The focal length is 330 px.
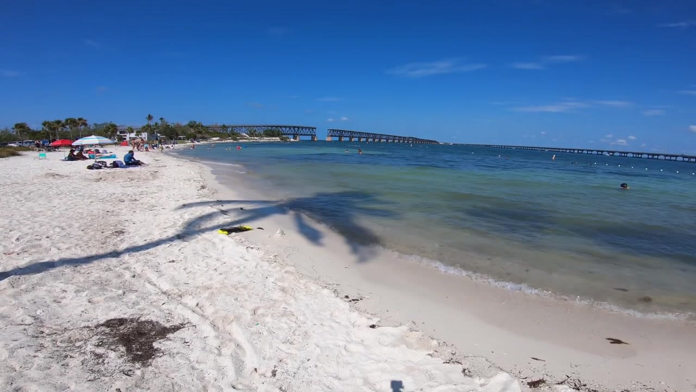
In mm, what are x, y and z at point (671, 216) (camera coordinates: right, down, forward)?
(13232, 833, 13438)

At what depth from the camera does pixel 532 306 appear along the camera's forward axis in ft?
16.6

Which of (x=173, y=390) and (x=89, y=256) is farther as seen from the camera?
(x=89, y=256)

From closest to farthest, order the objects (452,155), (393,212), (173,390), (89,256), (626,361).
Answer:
(173,390) < (626,361) < (89,256) < (393,212) < (452,155)

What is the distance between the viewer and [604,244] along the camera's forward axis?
28.2 feet

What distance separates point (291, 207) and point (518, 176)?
23.5 metres

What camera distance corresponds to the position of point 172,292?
4598 millimetres

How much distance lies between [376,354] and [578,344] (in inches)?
103

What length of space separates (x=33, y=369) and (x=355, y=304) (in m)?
3.36

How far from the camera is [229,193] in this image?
1323cm

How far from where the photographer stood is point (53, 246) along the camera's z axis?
584 cm

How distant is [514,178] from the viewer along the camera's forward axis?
25625 millimetres

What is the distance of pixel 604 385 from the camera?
10.9ft

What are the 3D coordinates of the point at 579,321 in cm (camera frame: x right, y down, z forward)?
(329, 178, 468)

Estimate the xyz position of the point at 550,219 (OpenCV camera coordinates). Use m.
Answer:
(6.88, 0.80, 11.16)

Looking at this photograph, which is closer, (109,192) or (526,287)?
(526,287)

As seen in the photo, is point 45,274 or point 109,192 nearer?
point 45,274

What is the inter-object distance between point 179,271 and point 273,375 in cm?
298

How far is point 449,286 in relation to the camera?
5.57 meters

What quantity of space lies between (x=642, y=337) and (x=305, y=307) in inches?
176

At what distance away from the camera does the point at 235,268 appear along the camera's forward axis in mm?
5598

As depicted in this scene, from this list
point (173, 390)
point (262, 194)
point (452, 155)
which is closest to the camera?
point (173, 390)

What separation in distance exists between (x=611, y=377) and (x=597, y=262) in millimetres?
4608
